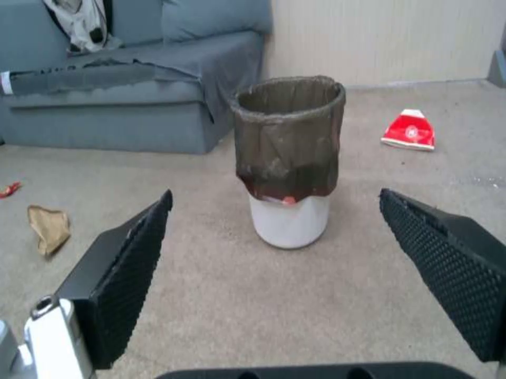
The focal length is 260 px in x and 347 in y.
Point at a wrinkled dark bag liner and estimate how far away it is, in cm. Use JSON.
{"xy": [287, 117], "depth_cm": 41.5}
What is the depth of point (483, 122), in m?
0.91
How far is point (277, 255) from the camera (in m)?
0.57
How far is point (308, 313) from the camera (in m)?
0.45
